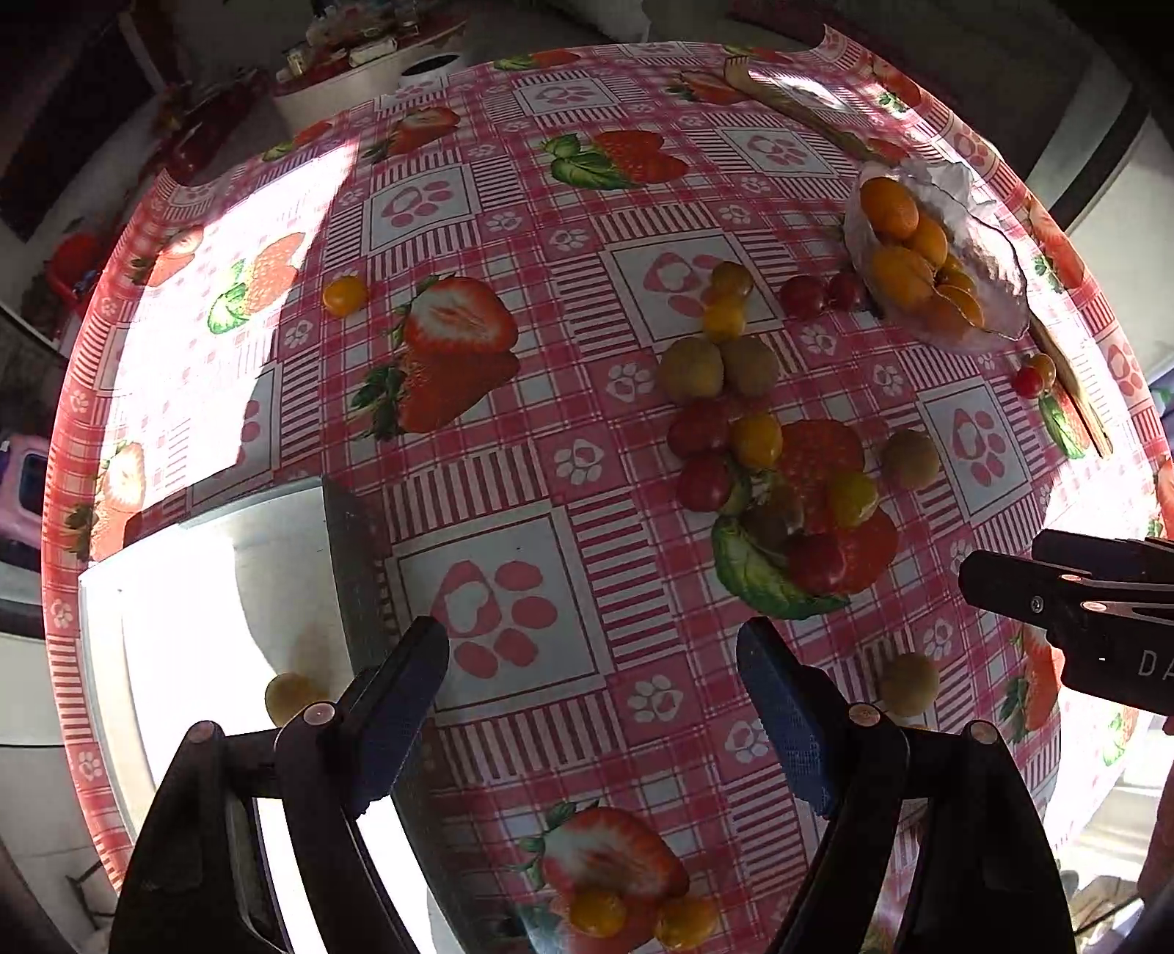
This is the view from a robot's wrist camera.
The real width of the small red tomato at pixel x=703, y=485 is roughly 0.020 meters.
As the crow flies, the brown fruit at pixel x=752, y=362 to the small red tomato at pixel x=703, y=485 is 0.055 meters.
